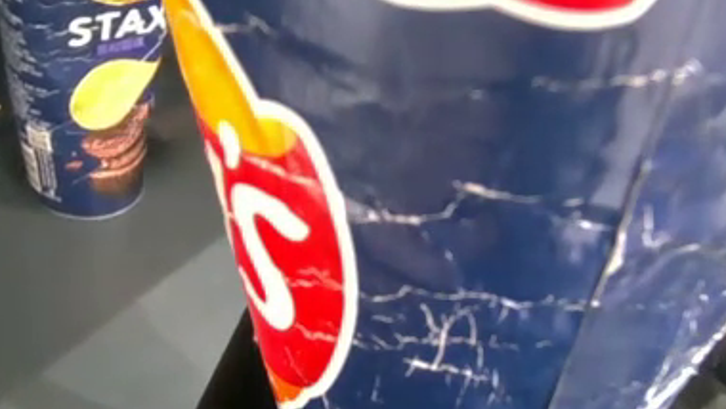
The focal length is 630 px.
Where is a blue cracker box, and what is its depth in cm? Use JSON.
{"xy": [79, 2], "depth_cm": 27.5}
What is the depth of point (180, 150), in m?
0.434
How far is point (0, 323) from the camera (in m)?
0.315
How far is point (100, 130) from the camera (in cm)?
33.2
